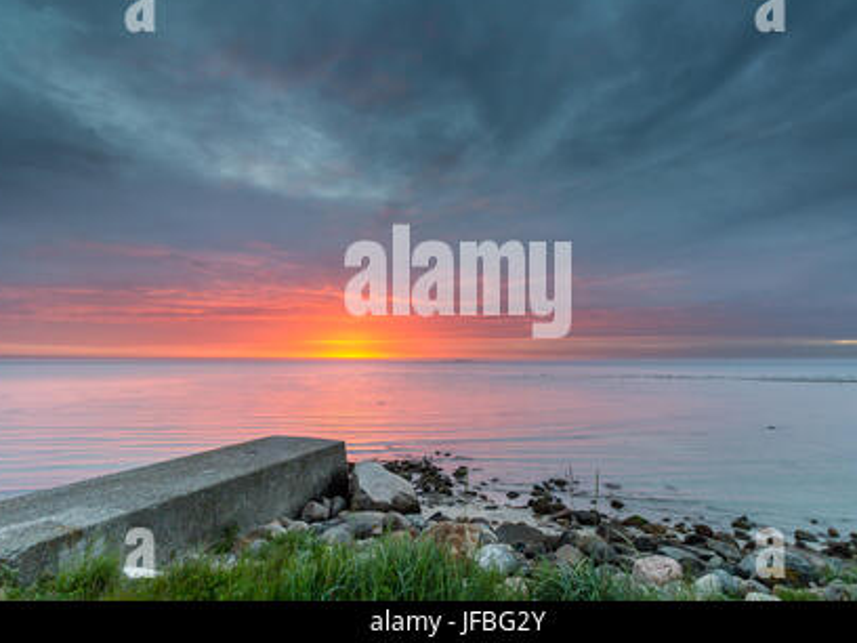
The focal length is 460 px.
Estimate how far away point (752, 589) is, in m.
4.475
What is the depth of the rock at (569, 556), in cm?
527.9
